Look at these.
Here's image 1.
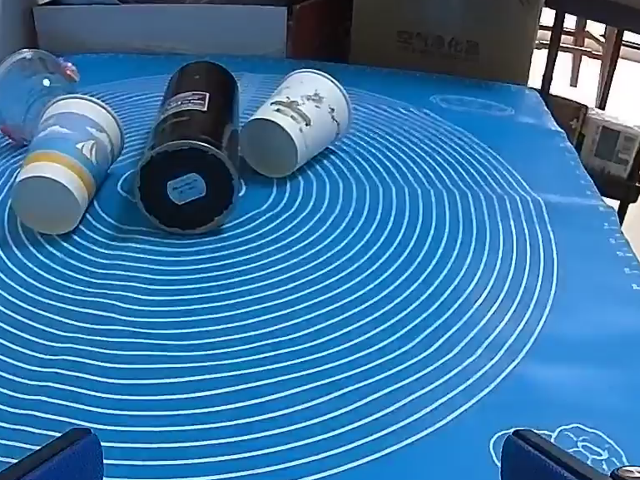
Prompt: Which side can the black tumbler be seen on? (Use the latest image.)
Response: Left

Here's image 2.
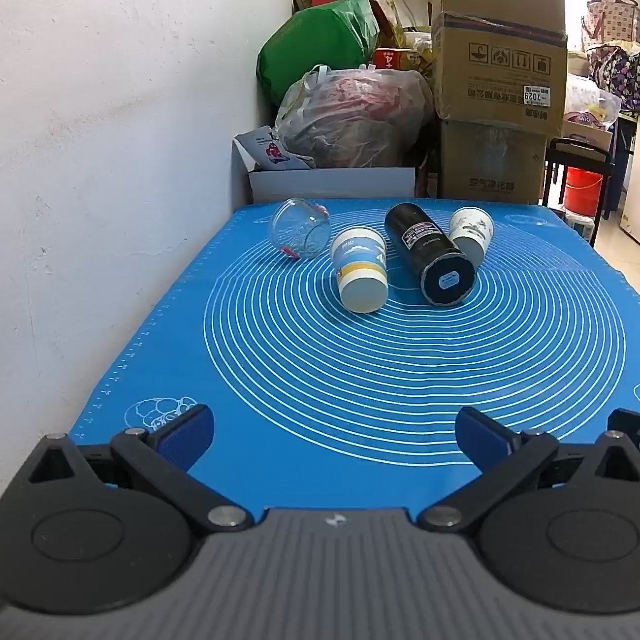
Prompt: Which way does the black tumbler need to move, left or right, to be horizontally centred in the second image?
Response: Left

